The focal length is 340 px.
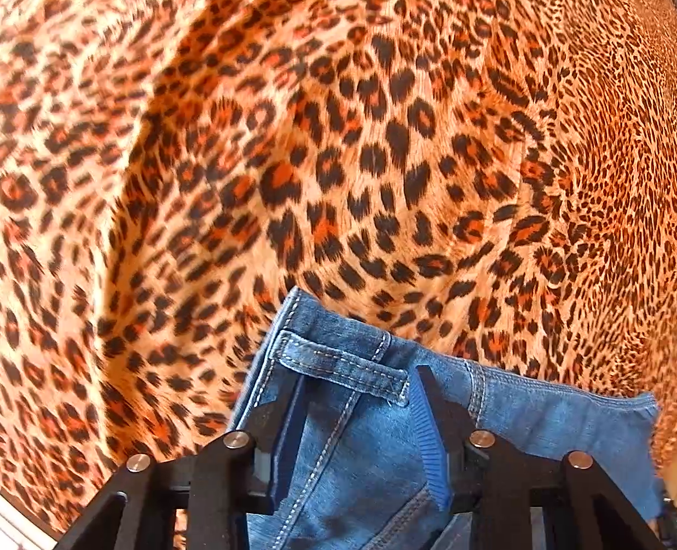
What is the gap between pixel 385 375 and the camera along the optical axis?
0.469ft

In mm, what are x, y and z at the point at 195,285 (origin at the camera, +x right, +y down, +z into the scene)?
(-69, 4, 151)

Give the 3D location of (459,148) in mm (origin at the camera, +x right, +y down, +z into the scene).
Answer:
(71, -77, 182)

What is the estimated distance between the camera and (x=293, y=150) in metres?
0.160

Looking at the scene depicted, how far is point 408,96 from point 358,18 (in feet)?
0.204

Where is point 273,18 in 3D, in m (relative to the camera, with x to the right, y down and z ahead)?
(-0.041, -0.149, 0.152)

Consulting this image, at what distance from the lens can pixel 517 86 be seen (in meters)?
0.198

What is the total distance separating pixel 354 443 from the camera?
0.145 metres

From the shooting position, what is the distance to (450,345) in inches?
7.39

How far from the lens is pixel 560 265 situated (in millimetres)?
210

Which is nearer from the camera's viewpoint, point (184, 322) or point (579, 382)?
point (184, 322)

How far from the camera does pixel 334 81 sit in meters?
0.162

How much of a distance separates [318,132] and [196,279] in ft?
0.312

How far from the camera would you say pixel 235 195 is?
15.2 centimetres

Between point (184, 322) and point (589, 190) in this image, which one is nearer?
point (184, 322)

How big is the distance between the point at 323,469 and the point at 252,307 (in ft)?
0.280

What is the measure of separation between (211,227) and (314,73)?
0.320 ft

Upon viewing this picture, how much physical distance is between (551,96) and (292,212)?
0.232 metres

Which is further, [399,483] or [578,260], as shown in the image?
[578,260]

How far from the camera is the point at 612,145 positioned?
0.230 meters

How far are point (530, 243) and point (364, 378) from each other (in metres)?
0.149
